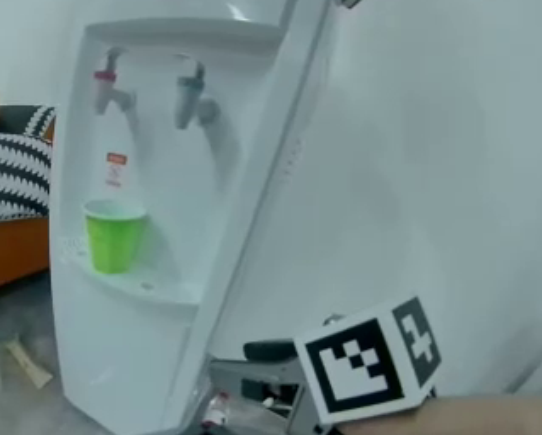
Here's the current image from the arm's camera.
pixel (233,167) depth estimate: 11 inches
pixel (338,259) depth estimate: 22 inches
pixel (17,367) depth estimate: 15 inches
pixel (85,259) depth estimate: 11 inches
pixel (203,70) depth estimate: 9 inches
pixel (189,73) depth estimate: 9 inches
